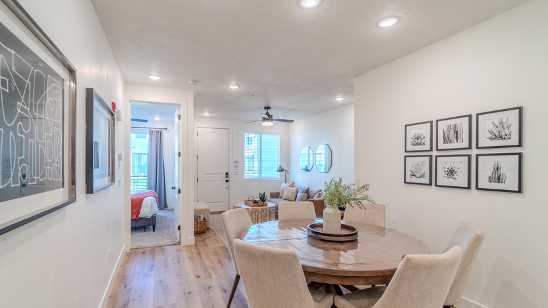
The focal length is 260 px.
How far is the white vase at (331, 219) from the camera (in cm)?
210.4
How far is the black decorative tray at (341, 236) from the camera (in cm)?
204.5
